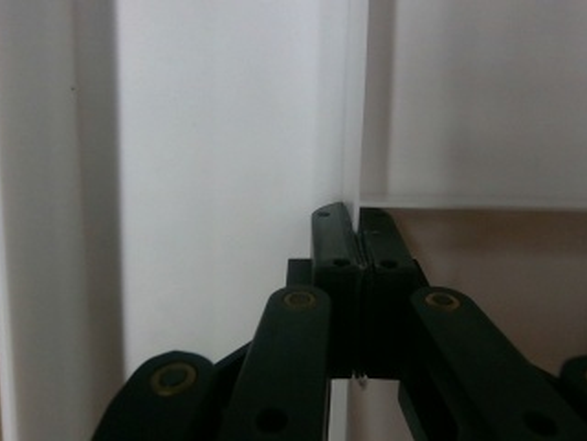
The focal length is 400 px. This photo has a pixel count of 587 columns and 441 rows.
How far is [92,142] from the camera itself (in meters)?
0.220

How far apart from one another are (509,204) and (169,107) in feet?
0.619

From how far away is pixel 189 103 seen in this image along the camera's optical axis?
0.214 m

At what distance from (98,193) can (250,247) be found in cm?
8.9

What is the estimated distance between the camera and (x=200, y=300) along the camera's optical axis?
0.232m

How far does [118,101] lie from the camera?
217 mm

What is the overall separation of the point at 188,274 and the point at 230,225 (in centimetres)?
3.9

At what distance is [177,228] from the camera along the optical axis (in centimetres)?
22.6

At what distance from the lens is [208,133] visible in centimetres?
21.5

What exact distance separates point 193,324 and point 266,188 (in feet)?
0.297

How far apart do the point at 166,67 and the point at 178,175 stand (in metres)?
0.057

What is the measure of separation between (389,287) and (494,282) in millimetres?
155

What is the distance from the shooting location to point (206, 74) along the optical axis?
0.691 ft

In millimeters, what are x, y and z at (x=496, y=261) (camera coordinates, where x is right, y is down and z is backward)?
(110, 22, -212)

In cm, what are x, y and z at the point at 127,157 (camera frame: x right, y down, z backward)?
(-9.1, -3.5, -22.1)

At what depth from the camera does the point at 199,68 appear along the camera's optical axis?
0.691ft

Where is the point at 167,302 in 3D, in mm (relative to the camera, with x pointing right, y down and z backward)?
(-72, 47, -233)

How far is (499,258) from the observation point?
212mm
